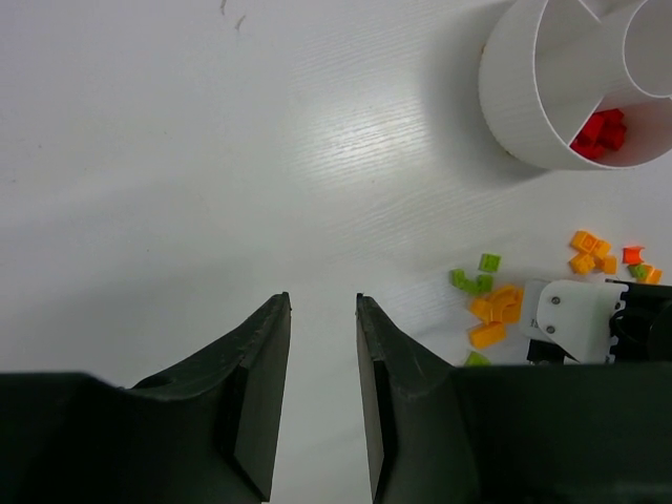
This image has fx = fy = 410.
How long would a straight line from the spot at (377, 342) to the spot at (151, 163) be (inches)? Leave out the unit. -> 11.2
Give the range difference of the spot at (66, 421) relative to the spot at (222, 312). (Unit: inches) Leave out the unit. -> -12.3
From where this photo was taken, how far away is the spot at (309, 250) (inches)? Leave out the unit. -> 13.8
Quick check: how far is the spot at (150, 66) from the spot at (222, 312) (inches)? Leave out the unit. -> 7.8
